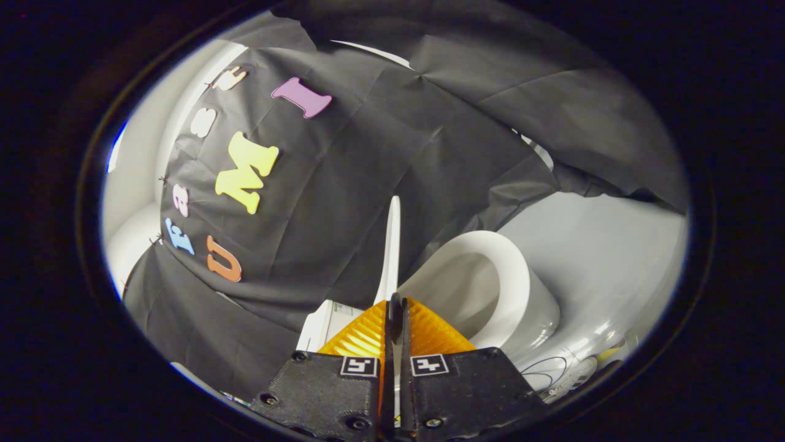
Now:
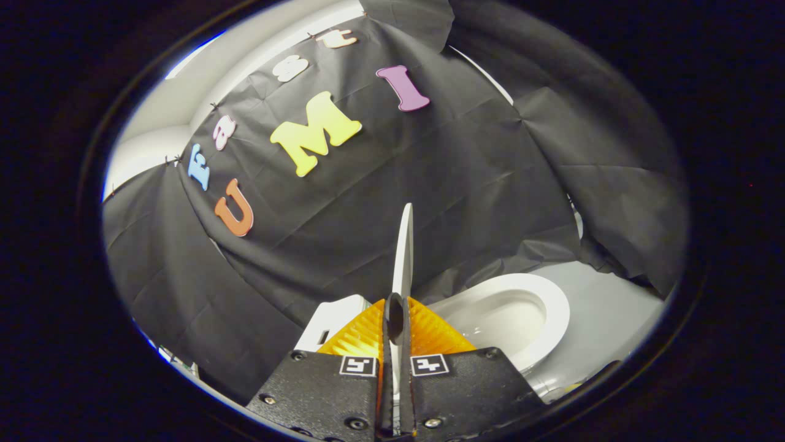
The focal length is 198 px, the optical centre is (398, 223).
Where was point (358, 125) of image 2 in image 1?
[275, 149]
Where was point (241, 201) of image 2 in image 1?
[223, 252]
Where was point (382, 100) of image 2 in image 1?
[287, 117]
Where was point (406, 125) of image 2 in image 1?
[318, 129]
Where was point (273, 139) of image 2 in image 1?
[218, 190]
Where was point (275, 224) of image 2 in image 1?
[257, 260]
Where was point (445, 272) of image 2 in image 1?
[427, 247]
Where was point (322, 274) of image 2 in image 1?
[317, 288]
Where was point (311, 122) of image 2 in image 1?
[238, 164]
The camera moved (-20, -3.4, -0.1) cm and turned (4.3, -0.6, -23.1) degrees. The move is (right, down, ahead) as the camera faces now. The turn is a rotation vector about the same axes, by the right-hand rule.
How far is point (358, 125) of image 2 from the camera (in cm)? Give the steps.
Match in image 1: (275, 149)
Lens distortion: too large to triangulate
Estimated depth ≈ 79.8 cm
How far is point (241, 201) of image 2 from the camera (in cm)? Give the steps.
Match in image 1: (223, 252)
Lens distortion: too large to triangulate
Estimated depth ≈ 89.1 cm
